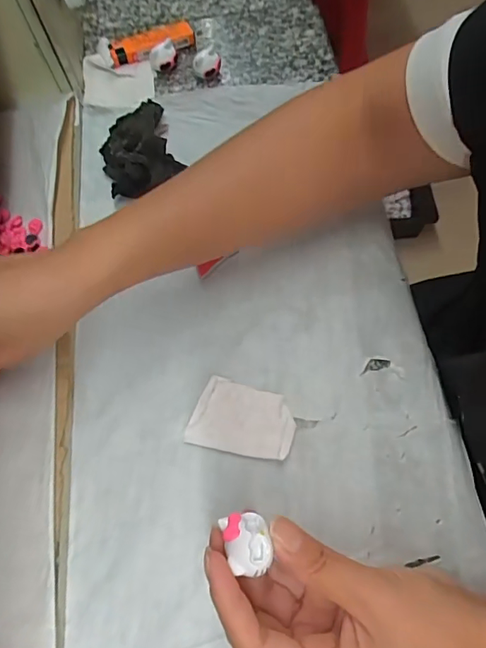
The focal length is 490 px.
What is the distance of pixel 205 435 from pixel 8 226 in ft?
0.701

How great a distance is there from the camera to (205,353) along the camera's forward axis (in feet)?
1.086

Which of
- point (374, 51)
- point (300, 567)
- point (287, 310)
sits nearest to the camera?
point (300, 567)

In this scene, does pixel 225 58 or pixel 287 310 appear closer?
pixel 287 310

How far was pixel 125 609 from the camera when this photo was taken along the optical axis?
27.4cm

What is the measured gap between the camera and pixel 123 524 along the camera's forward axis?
0.292 metres

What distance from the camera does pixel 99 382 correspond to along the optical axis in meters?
0.322

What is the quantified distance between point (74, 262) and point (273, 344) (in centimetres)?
13.8

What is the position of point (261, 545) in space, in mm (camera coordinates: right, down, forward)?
(8, 94, 209)

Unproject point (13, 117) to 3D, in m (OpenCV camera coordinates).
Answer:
(-0.189, -0.170, 0.405)

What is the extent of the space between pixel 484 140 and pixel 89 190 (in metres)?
0.287

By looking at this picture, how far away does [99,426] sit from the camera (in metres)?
0.314

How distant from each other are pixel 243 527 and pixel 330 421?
116mm

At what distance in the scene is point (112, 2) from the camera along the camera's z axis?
51.0 cm

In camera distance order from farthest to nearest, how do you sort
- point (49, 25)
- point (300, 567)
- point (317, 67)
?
point (317, 67)
point (49, 25)
point (300, 567)

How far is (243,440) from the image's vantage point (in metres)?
0.305

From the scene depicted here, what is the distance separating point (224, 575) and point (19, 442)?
0.168 meters

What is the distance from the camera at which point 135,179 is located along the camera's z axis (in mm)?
376

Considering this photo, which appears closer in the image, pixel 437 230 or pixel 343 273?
pixel 343 273

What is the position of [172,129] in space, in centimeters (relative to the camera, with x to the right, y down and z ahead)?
(-6.1, -16.9, 42.7)

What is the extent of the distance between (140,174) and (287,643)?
0.317 m

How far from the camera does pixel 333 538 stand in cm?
28.1

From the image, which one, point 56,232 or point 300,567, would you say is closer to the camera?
point 300,567
